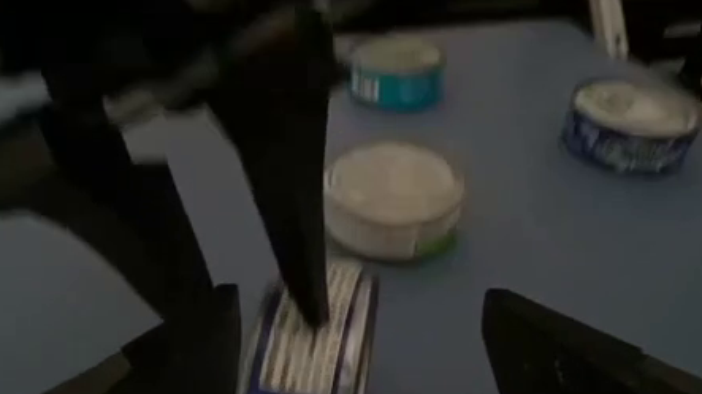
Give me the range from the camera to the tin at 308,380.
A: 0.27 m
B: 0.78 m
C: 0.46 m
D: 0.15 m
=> D
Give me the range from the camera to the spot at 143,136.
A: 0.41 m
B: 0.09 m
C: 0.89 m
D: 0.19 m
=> A
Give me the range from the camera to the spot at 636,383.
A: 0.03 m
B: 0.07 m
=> B
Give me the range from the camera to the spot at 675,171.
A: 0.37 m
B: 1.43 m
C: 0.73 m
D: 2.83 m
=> A
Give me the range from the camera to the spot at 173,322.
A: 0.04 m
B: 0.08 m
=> B
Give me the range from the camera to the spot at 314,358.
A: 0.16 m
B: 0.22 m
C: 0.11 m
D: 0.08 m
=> A
